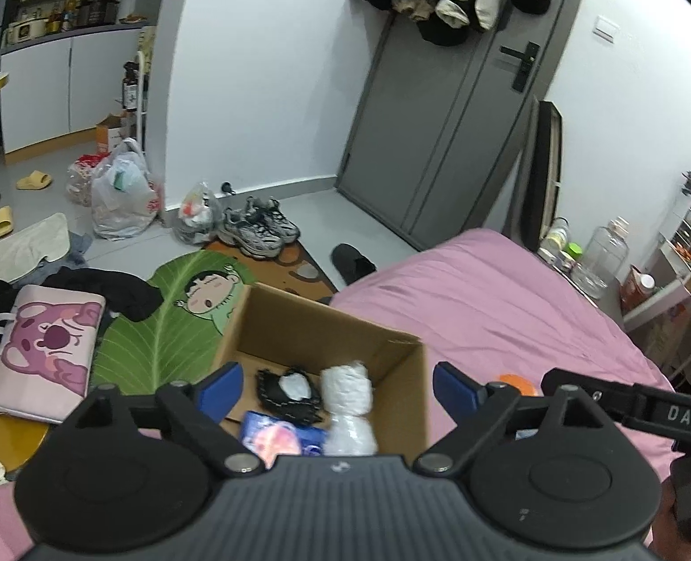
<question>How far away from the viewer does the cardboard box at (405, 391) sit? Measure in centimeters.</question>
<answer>approximately 26.1 cm</answer>
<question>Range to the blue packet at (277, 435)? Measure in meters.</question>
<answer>approximately 0.236 m</answer>
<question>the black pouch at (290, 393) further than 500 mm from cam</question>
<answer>no</answer>
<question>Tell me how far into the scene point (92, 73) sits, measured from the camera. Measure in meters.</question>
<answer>approximately 1.227 m</answer>
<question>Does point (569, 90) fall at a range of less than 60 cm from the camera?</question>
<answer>no</answer>
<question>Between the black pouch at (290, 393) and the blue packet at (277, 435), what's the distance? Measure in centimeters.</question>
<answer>approximately 4.2 cm</answer>
